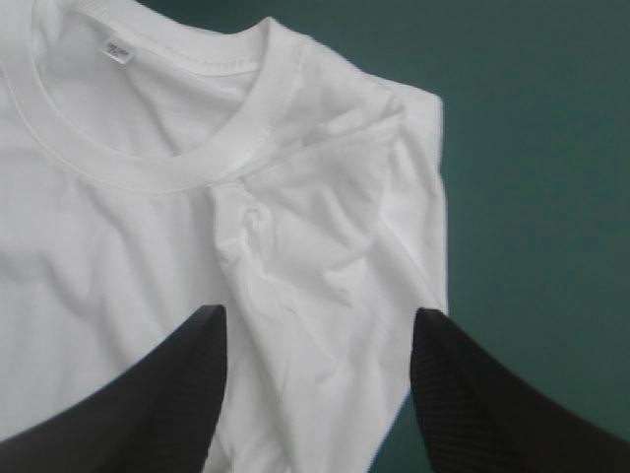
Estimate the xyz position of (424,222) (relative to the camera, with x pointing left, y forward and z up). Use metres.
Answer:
(-0.067, 0.292, -0.005)

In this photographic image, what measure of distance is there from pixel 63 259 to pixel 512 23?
0.296 m

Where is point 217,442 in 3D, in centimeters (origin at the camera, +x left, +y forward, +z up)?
(5.6, 28.6, -13.4)

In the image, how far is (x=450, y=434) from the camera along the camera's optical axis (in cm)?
9.3

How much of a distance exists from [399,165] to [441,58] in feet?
0.222

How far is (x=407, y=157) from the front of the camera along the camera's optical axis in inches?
11.45

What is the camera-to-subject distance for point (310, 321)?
28.9 cm

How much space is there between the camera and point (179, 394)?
86 millimetres

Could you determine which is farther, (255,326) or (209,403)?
(255,326)

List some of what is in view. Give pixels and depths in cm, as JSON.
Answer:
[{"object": "tucked-in sleeve", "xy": [325, 187], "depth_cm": 28.9}, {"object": "collar", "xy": [197, 158], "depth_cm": 28.5}]

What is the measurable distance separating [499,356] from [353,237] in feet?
0.371

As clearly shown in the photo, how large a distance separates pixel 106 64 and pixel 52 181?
2.92 inches

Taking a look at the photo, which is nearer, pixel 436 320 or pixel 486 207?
pixel 436 320

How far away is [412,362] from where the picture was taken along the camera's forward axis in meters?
0.119

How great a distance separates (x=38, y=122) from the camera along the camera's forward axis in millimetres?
281

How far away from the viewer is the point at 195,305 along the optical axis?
286 millimetres

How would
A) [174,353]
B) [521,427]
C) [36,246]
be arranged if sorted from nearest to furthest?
[521,427]
[174,353]
[36,246]

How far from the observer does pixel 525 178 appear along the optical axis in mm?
294
